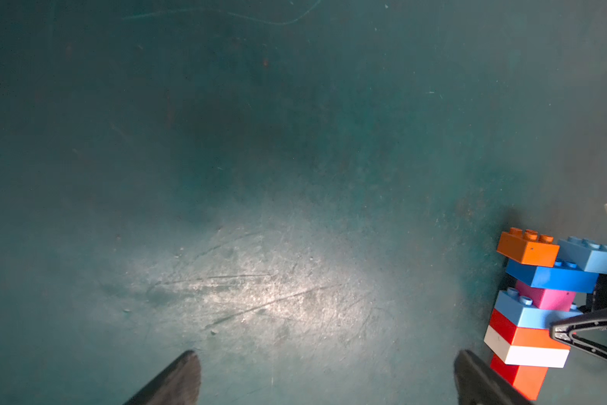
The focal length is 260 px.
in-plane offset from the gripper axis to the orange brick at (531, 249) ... 18cm to the right; 3cm down
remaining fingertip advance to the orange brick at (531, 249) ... 13cm
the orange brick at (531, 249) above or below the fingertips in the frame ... above
